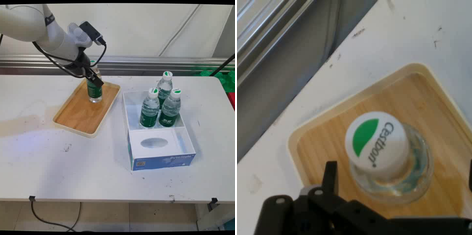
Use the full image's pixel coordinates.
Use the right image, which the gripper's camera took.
### dist the point at (425,24) to the tray located at (426,105)?
about 106 millimetres

### Distance, the point at (323,95) to the point at (403,150)?
about 246 millimetres

### Tell me the distance from the camera to the tray located at (426,105).
about 341 millimetres

### What distance is the point at (439,98) from the camera at?
about 337 millimetres

### please estimate depth for the point at (350,75)
about 379 millimetres

### How much more remote from the camera is the point at (273,48) than the point at (403,150)?
about 357 millimetres

### Could you check which is nearer to the camera, the point at (425,24) or the point at (423,164)?
the point at (423,164)

